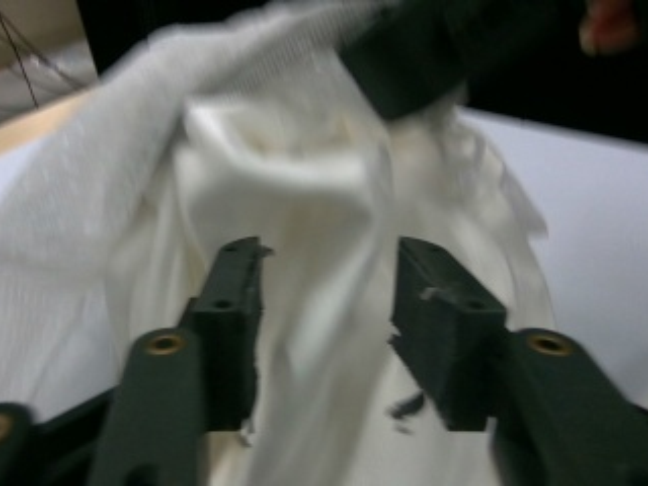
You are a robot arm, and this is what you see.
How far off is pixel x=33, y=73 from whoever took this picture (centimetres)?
135.0 cm.
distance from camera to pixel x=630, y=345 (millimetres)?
253 mm.
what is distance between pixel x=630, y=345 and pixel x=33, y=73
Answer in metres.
1.673 m.
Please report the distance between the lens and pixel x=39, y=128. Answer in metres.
0.400 m.
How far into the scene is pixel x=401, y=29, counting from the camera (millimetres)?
90 mm.
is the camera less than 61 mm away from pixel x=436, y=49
No.
